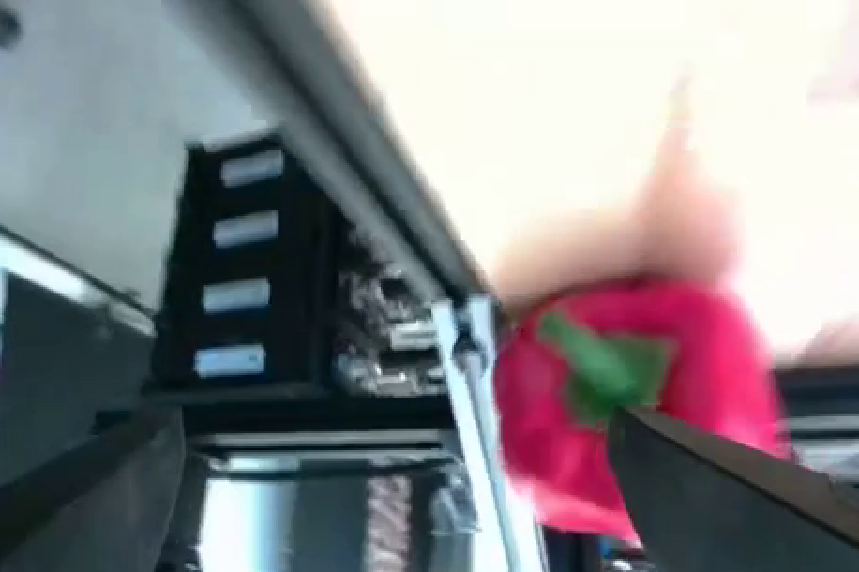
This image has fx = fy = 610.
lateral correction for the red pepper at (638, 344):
Right.
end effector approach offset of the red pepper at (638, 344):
0.048m.
